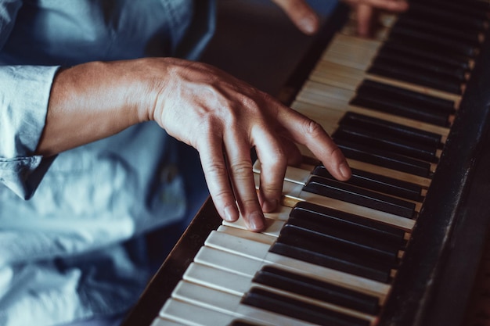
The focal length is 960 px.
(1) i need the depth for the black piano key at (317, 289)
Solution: 68.7cm
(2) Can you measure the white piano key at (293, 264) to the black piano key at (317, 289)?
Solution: 3.0cm
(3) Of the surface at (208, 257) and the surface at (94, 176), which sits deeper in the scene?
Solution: The surface at (94, 176)
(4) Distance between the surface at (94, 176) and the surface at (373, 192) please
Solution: 29.6cm
